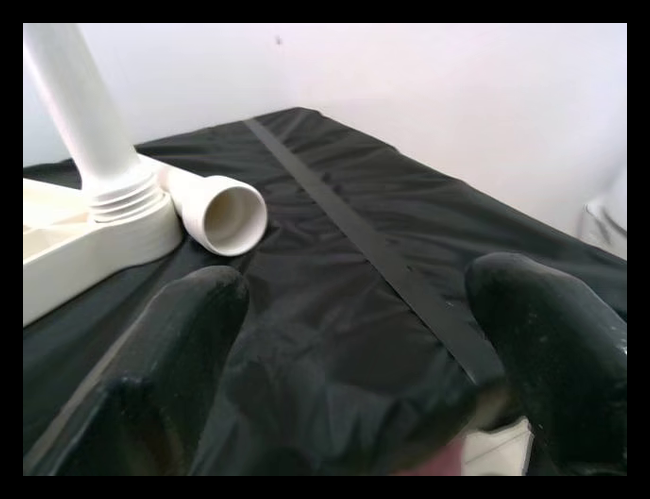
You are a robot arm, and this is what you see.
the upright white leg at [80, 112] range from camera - 9.8 inches
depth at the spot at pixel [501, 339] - 3.4 inches
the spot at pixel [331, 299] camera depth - 8.9 inches
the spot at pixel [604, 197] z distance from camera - 35.2 inches
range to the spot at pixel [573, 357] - 2.5 inches
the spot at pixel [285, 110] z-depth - 24.5 inches
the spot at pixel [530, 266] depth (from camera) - 3.2 inches
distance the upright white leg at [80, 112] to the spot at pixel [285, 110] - 16.1 inches
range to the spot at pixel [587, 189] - 33.8 inches
